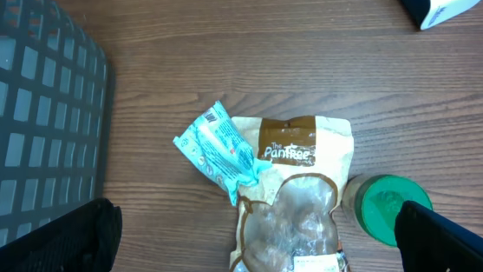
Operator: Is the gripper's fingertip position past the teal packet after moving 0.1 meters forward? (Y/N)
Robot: N
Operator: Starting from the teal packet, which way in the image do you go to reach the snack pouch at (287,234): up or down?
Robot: down
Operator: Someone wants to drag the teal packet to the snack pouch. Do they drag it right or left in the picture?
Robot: right
